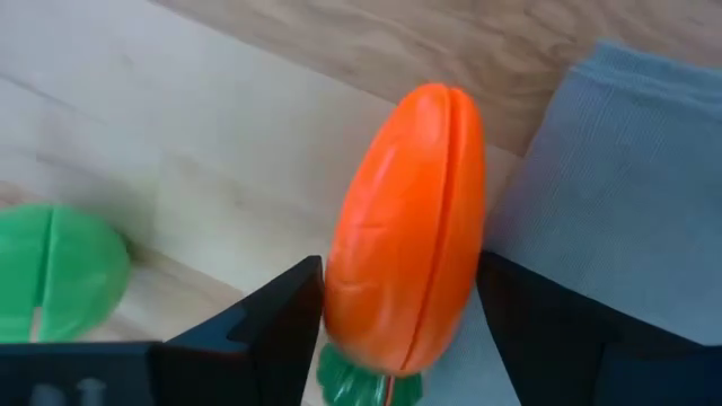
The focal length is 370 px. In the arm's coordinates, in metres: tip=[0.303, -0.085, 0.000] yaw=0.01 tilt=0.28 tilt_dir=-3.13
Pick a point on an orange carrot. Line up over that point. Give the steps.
Orange carrot: at (405, 230)
Going straight down, the gripper lands at: (398, 270)
Gap right in the picture ≈ 0.006 m
Gap up in the picture ≈ 0.024 m
Picture right, in the arm's axes = (cos(yaw), sin(yaw)) = (cos(0.01), sin(0.01)) = (1.000, 0.010)
Picture up, in the arm's axes = (-sin(yaw), cos(yaw)) = (-0.010, 1.000)
Move = gap right × picture right + gap up × picture up = 0.006 × (1.000, 0.010) + 0.024 × (-0.010, 1.000) = (0.006, 0.024) m
Goal = tip + move = (0.303, -0.085) + (0.006, 0.024) = (0.309, -0.061) m
Length of the move = √(0.006² + 0.024²) = 0.025 m
Lined up before moving (within 0.02 m)? 0.025 ≥ 0.02, so no
